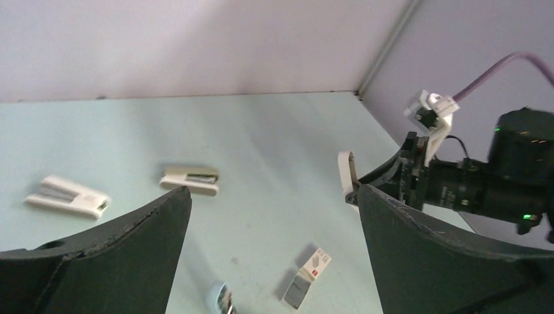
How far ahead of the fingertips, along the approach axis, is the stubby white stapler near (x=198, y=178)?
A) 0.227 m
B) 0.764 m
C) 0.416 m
A) 0.227 m
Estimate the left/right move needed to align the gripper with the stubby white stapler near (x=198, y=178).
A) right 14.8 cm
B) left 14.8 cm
B) left 14.8 cm
